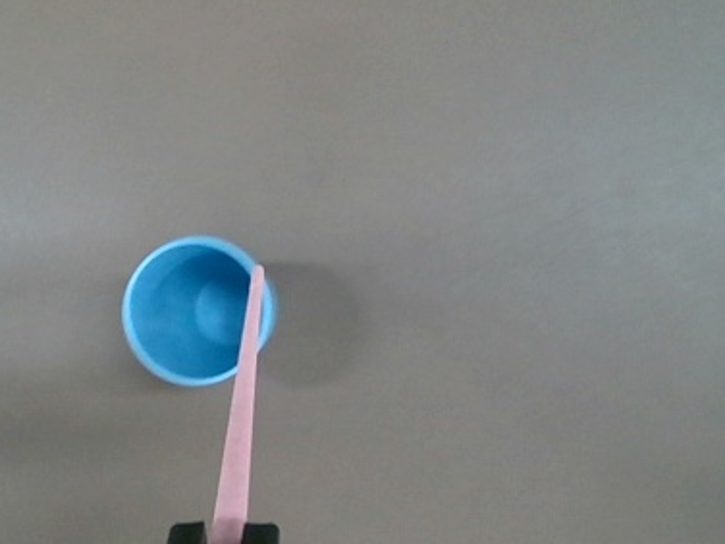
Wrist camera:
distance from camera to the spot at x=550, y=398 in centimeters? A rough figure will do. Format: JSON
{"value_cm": 48}
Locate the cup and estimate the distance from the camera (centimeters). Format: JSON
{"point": [193, 311], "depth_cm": 48}
